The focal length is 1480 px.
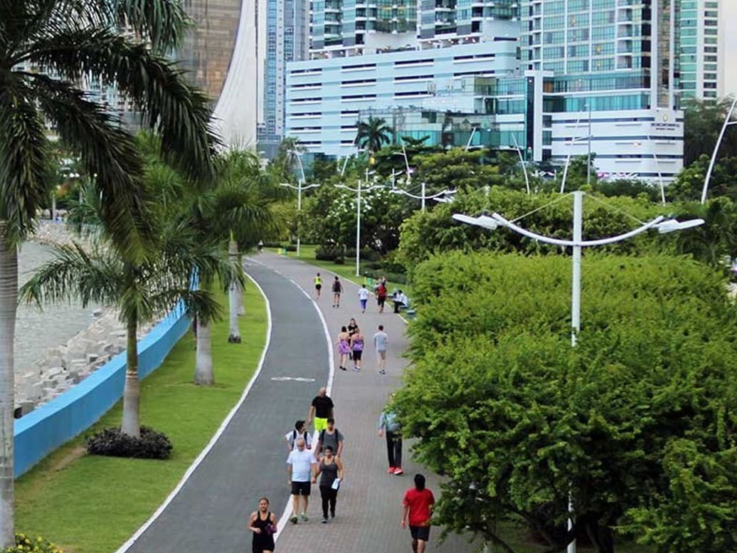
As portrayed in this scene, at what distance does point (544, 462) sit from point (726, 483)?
8.04ft

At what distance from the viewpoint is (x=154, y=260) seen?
84.4 feet

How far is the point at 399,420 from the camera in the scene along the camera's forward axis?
61.1ft

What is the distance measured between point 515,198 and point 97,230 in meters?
23.4

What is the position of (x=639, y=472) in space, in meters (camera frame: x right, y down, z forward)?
(3.10, 2.24, 16.97)

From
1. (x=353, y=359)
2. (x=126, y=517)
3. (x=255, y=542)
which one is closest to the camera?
(x=255, y=542)

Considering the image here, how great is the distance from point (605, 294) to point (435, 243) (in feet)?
85.9

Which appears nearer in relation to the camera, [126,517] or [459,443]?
[459,443]

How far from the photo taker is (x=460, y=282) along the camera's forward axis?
30032 mm

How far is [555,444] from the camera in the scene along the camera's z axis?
54.9 ft

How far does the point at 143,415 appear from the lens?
105 ft

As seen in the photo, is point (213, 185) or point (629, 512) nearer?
point (629, 512)

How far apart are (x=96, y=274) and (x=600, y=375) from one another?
12185mm

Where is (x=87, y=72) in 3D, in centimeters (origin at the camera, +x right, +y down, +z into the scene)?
(-352, -254, 1854)

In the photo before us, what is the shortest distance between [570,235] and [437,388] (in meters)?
28.7

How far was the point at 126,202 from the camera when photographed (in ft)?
59.5

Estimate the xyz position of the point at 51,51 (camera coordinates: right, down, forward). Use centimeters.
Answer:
(-392, -278, 1835)

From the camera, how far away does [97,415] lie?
103ft

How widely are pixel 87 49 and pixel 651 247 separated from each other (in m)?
25.3

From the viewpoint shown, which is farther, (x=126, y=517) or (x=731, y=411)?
(x=126, y=517)

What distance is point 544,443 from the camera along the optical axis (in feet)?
56.1

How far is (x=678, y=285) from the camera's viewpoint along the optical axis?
94.4 ft

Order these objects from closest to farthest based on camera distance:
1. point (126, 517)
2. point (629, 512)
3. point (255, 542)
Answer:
point (629, 512), point (255, 542), point (126, 517)
